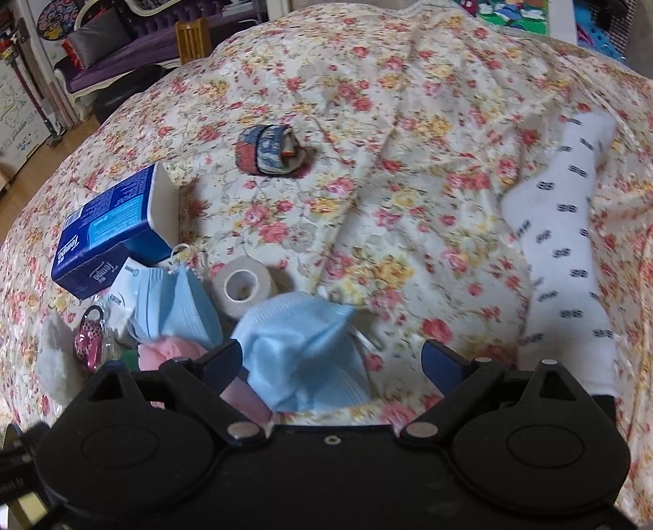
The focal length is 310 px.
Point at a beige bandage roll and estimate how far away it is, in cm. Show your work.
Position in the image: (242, 291)
Edges: (216, 302), (266, 268)
Apparent size = √((266 − 216)² + (302 − 268)²) = 60 px
Real size ≈ 4.5 cm
Distance from the camera = focal length × real size / apparent size = 310 × 4.5 / 60 = 23.2 cm
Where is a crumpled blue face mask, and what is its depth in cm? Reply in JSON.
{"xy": [301, 346], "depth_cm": 17.2}
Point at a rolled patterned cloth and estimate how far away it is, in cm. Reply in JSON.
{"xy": [266, 150], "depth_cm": 27.0}
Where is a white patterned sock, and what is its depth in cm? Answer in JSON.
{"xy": [567, 252], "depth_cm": 20.2}
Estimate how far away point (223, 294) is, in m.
0.214
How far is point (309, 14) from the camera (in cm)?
47.5
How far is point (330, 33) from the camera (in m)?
0.398
